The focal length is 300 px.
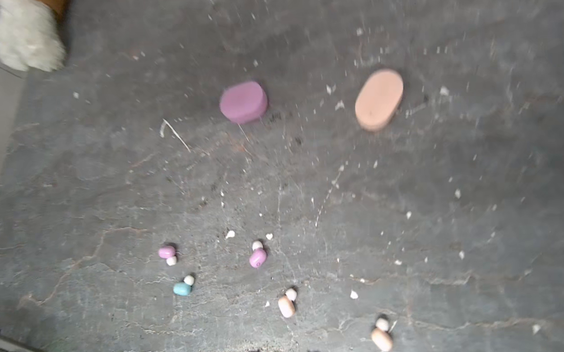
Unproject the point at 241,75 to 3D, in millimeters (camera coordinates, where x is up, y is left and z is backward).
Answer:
(127, 55, -423)

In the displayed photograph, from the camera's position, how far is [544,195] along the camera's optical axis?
11.02 inches

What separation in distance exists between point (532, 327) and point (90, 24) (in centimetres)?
73.8

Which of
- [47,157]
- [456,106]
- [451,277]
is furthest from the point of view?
[47,157]

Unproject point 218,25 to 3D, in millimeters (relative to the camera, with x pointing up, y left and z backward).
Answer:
(204, 93, -457)

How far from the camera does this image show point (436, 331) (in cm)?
28.1

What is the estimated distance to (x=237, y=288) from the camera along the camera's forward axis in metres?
0.355

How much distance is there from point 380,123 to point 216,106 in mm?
223

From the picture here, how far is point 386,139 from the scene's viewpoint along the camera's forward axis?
340 millimetres

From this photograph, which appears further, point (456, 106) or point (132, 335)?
point (132, 335)

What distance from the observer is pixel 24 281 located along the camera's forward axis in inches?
18.58

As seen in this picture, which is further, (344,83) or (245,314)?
(344,83)

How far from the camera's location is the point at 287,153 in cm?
37.5

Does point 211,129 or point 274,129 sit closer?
point 274,129

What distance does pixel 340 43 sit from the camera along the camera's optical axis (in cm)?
38.6

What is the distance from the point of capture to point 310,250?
0.338 metres

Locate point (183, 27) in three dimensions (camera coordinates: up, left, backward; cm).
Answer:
(20.9, 15.0, -47.8)

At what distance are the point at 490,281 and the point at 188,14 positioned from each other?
0.511 m

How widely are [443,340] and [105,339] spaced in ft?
1.354

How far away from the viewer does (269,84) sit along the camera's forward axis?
406 mm

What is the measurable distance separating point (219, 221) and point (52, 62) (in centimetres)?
42.2

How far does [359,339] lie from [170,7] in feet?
1.695

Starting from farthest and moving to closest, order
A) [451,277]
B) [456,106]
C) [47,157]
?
[47,157] > [456,106] > [451,277]
